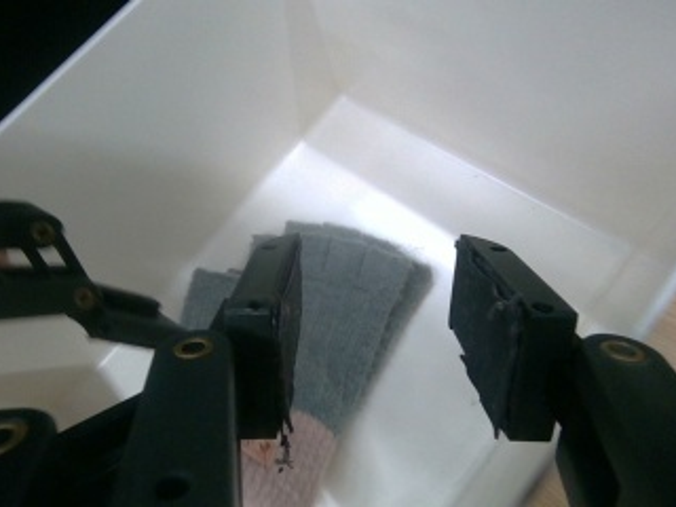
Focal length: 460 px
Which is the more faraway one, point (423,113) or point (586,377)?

point (423,113)

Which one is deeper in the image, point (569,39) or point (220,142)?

point (220,142)

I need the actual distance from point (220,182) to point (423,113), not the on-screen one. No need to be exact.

roughly 13 cm

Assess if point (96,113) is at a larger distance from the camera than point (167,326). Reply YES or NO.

YES

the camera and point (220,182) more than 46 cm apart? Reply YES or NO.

NO

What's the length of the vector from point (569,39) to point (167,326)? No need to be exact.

roughly 18 cm

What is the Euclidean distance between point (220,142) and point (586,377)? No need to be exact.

roughly 23 cm

